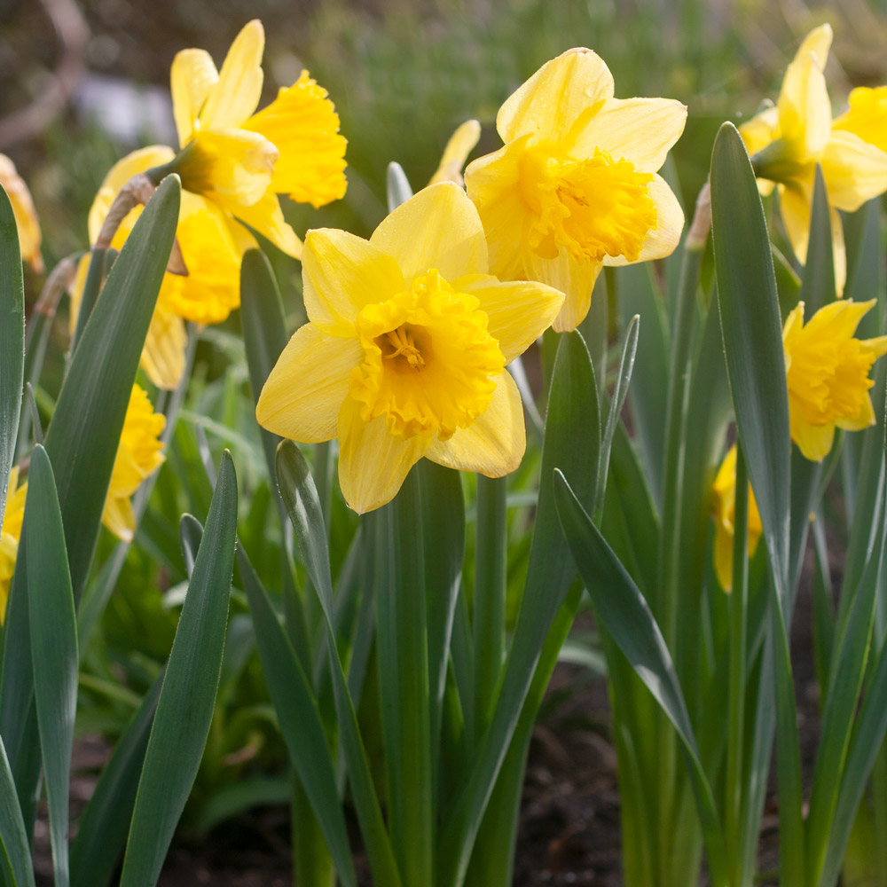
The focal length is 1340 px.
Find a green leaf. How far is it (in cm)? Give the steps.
Pixel: (106, 378)
Edge pixels: (74, 598), (170, 176)
Size in pixels = √((170 − 74)² + (598 − 176)²) = 433 px
Actual size ≈ 12.7 cm
Distance from the camera = focal length × actual size ÷ size in pixels = 1340 × 12.7 ÷ 433 = 39.3 cm
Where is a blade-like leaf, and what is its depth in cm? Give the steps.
Pixel: (637, 648)
Edge pixels: (559, 471), (722, 883)
Size in pixels = √((722 − 559)² + (883 − 471)²) = 443 px
Actual size ≈ 13.9 cm
Distance from the camera = focal length × actual size ÷ size in pixels = 1340 × 13.9 ÷ 443 = 42.0 cm
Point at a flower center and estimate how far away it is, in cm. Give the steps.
Pixel: (425, 360)
Edge pixels: (411, 436), (439, 273)
Size in pixels = √((439 − 411)² + (436 − 273)²) = 165 px
Actual size ≈ 4.4 cm
Distance from the camera = focal length × actual size ÷ size in pixels = 1340 × 4.4 ÷ 165 = 35.7 cm
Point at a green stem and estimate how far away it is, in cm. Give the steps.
Pixel: (489, 595)
Edge pixels: (482, 732), (494, 478)
Size in pixels = √((494 − 482)² + (732 − 478)²) = 254 px
Actual size ≈ 8.4 cm
Distance from the camera = focal length × actual size ÷ size in pixels = 1340 × 8.4 ÷ 254 = 44.3 cm
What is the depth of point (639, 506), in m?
0.483
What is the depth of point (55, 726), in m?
0.388
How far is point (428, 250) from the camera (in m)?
0.368
